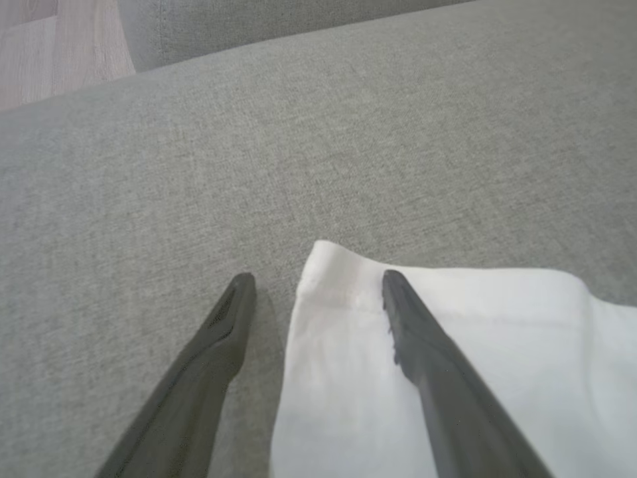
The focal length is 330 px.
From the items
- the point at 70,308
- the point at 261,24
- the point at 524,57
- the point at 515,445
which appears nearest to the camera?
the point at 515,445

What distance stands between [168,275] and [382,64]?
0.452ft

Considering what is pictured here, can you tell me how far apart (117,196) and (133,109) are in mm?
51

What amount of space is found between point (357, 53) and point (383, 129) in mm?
55

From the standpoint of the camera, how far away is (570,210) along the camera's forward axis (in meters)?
0.114

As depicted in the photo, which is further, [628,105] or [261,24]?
[261,24]

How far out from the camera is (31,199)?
0.131 meters

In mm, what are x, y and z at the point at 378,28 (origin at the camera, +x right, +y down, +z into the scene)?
(33, -114, 170)

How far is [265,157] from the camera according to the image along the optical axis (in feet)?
0.432

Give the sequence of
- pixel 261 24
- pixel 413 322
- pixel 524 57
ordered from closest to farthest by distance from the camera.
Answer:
pixel 413 322, pixel 524 57, pixel 261 24

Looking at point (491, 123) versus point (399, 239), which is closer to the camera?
point (399, 239)

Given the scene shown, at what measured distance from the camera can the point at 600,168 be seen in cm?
12.3

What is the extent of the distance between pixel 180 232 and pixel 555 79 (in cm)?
18.2

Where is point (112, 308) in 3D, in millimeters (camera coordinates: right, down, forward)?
(-68, 23, 105)

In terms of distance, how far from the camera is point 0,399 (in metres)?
0.098

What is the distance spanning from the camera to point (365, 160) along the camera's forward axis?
0.128 meters

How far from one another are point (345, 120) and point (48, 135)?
0.141 meters

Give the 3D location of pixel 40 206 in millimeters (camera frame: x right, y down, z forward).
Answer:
(-116, -13, 129)

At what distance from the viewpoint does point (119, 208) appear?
125 millimetres

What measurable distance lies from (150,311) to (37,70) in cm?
91.3

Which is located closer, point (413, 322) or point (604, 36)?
point (413, 322)

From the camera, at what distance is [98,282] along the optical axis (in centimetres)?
11.0

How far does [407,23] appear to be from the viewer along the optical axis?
0.561ft
